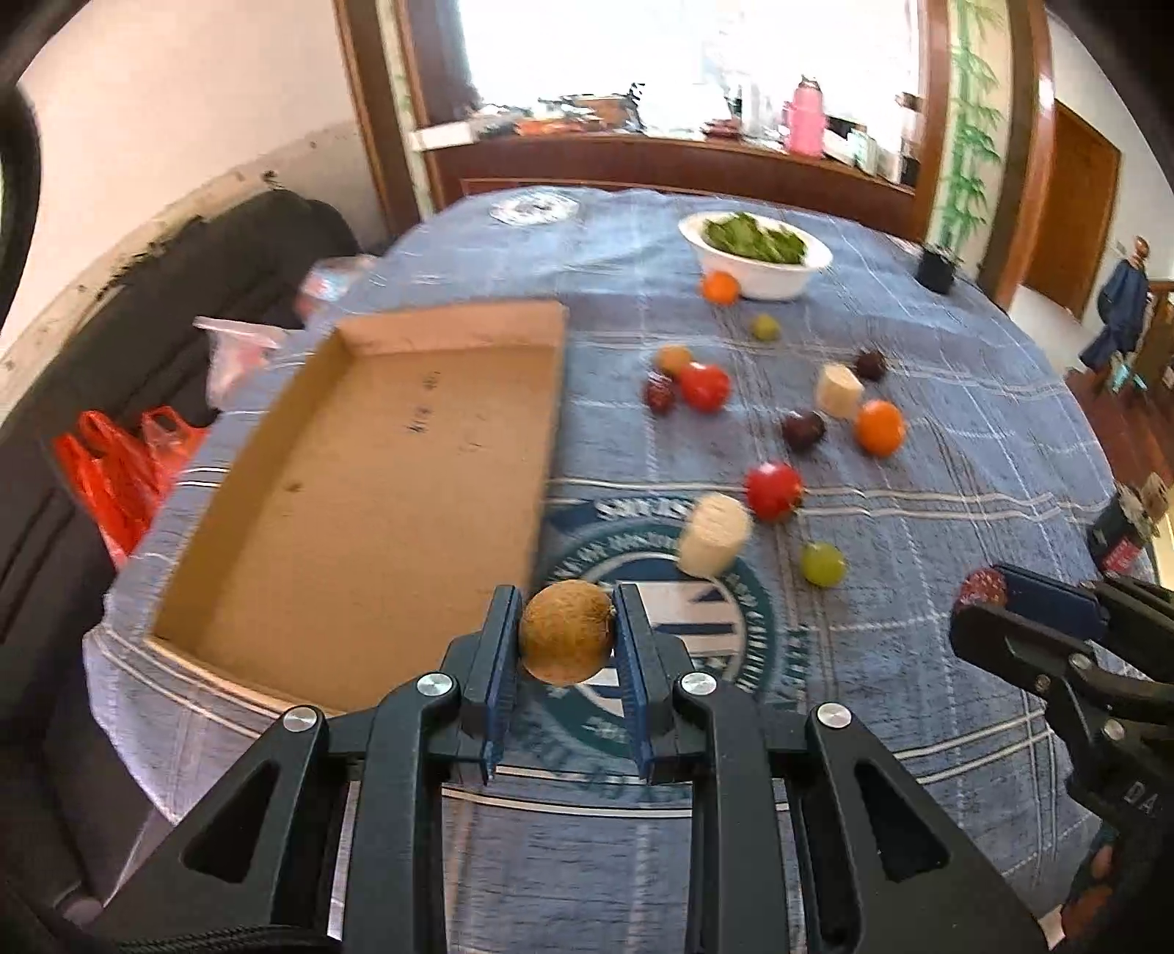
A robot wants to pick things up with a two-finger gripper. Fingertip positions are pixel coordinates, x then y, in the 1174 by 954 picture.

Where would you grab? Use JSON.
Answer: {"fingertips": [[762, 567], [869, 567]]}

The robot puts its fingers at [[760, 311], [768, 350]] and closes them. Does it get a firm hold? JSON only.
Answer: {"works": false, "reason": "blocked"}

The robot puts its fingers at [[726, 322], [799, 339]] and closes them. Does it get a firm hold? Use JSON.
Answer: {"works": true}

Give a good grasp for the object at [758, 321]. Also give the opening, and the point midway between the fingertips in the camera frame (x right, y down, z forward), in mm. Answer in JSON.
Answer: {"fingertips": [[738, 324], [787, 338]], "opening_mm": 44, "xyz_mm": [167, -126, 339]}

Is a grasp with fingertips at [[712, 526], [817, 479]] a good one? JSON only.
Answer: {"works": false, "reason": "blocked"}

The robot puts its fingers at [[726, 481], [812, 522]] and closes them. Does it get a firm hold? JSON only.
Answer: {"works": true}

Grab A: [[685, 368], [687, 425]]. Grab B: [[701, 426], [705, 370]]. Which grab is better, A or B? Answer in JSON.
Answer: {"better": "B", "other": "blocked"}

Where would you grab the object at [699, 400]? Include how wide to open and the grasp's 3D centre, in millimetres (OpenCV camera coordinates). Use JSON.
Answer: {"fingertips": [[666, 381], [740, 393]], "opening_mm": 51, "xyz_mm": [94, -64, 292]}

